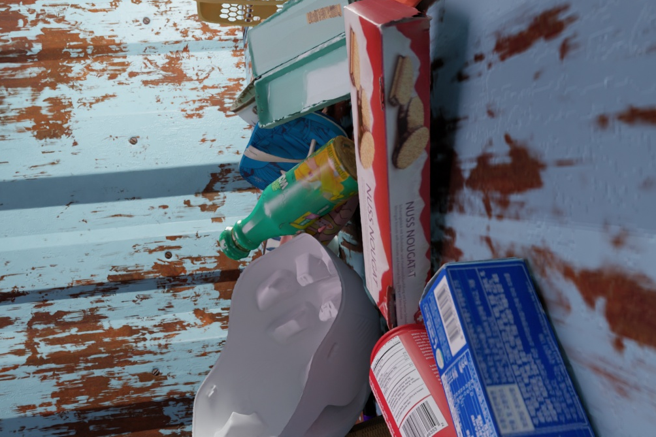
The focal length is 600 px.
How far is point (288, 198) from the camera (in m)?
0.68
